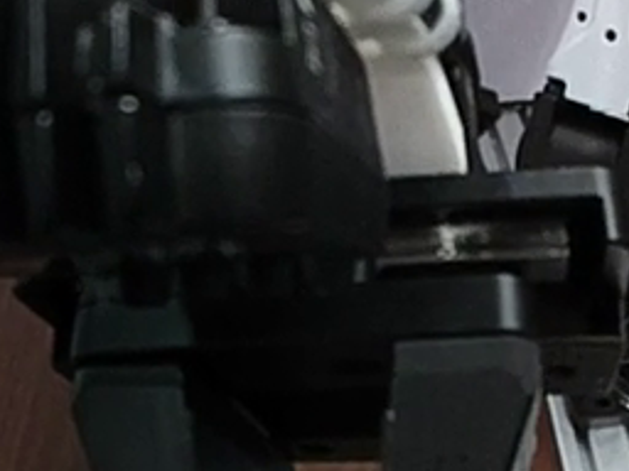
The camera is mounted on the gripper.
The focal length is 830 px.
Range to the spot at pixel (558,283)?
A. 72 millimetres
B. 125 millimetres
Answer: B
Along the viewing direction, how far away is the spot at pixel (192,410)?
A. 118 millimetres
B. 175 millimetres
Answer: A
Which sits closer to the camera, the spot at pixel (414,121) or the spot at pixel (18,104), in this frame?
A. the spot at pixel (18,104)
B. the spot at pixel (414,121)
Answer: A
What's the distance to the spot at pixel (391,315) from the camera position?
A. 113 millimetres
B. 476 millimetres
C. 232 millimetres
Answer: A
